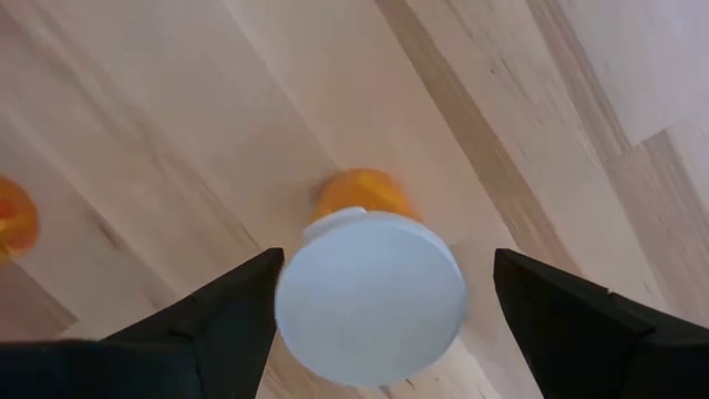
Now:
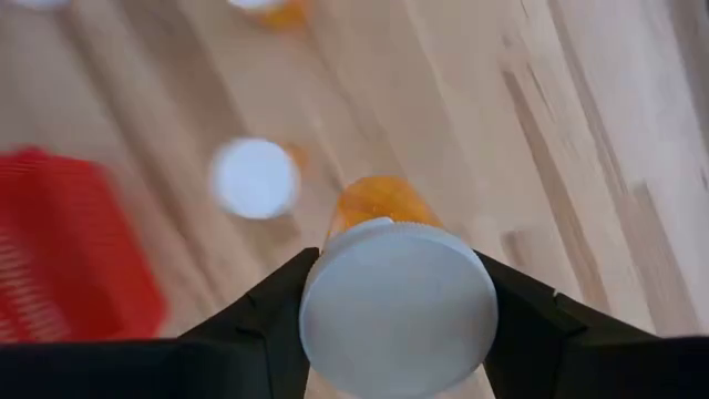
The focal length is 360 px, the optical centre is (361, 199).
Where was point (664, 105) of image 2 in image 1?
out of view
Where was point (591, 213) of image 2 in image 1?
[571, 204]
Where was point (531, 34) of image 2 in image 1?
out of view
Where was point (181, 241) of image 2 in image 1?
out of view
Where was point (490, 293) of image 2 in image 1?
on the gripper
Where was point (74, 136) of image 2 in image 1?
out of view
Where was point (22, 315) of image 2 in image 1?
out of view
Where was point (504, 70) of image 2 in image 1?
out of view
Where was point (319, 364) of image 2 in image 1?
moved
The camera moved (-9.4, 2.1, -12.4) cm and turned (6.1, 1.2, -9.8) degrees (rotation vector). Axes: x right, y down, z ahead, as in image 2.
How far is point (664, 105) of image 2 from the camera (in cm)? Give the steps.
In image 1: out of view, so can't triangulate
Depth ≈ 25.4 cm
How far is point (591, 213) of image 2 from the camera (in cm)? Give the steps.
In image 1: (571, 204)
Lens distortion: small
Corrected for the turn = (571, 204) rotated by (-6.1, -1.2, 9.8) degrees = (556, 277)
Disparity in y = 277 − 213 = 64 px
Pixels from centre = 277 − 199 = 78 px
Depth = (focal length × move down − pixels from centre × move ahead) ÷ disparity = (360 × 2.1 − 78 × (-12.4)) ÷ 64 = (756 − (-967.2)) ÷ 64 = 1723.2 ÷ 64 = 26.9 cm
